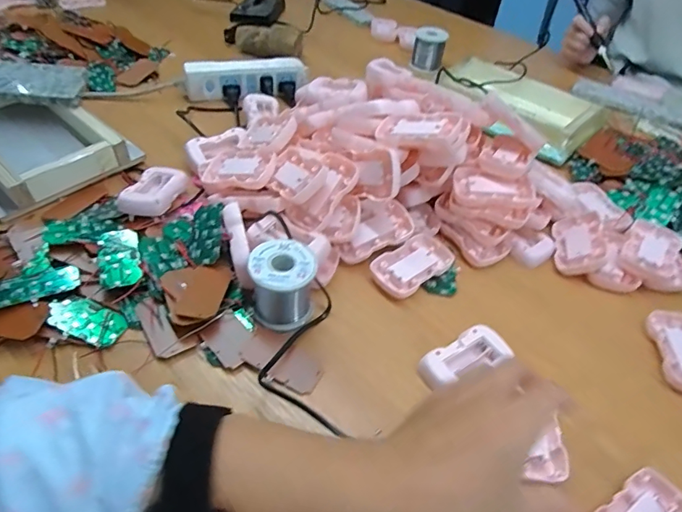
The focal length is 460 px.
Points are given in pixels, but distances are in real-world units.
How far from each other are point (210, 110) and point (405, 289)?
447 millimetres

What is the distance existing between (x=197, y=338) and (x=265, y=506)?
0.24 m

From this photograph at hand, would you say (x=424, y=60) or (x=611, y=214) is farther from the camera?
(x=424, y=60)

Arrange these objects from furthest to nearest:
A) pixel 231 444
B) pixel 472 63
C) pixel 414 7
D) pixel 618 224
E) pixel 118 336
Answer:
1. pixel 414 7
2. pixel 472 63
3. pixel 618 224
4. pixel 118 336
5. pixel 231 444

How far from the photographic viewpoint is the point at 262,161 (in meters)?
0.52

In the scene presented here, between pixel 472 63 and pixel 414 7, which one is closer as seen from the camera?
pixel 472 63

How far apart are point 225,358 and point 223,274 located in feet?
0.29

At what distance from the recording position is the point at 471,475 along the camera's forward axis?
0.21 m

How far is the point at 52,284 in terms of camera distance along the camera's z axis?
0.43m

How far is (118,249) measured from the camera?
458 mm

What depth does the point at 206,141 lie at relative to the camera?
0.59m

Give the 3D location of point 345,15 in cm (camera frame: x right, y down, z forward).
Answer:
(1.0, -53.8, 102.3)

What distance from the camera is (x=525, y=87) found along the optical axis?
785 millimetres

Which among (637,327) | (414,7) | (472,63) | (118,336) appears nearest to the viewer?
(118,336)

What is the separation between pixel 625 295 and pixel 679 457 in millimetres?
171

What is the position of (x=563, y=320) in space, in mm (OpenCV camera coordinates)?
(239, 69, 491)

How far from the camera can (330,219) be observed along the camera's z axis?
0.50 metres

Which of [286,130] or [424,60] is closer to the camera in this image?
[286,130]

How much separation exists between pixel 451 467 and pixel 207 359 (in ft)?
0.88

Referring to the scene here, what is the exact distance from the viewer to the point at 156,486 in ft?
0.62

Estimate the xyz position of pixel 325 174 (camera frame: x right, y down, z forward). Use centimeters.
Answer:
(-1.6, -8.6, 48.3)

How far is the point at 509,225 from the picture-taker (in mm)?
515

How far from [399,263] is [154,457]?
0.34m
